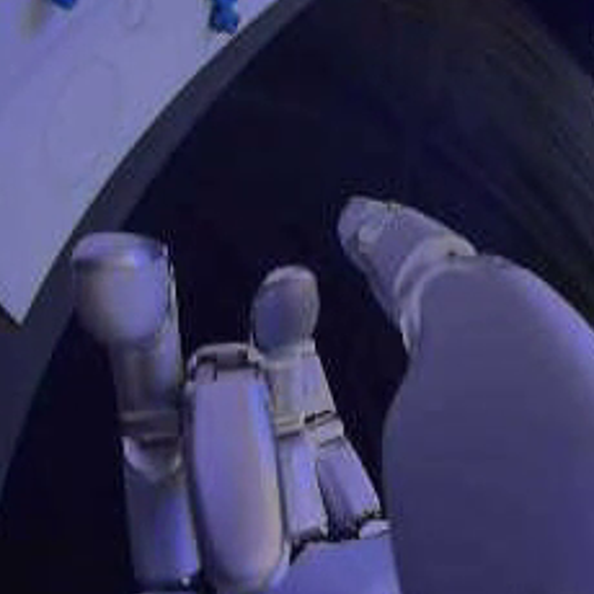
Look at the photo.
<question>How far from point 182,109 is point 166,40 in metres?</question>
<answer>0.11 metres</answer>
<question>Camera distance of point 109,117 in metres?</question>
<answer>0.22 metres</answer>
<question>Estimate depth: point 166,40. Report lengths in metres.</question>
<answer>0.23 metres</answer>
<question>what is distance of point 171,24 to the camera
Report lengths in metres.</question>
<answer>0.22 metres</answer>
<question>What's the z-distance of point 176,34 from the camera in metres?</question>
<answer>0.24 metres</answer>
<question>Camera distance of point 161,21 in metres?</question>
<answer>0.21 metres</answer>
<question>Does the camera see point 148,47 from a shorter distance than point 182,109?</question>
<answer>Yep</answer>
